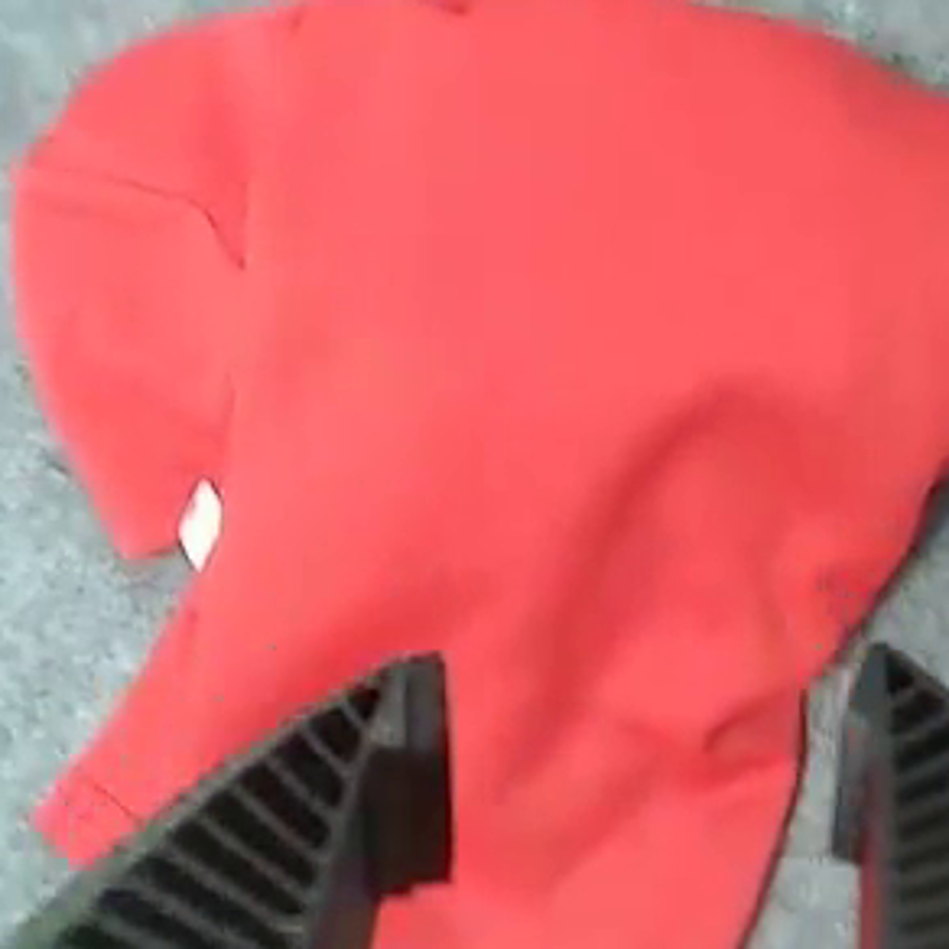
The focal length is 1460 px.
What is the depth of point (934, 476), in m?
0.269
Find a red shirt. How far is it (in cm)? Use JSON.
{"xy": [537, 381], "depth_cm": 26.5}
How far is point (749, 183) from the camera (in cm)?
26.7
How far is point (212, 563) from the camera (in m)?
0.287
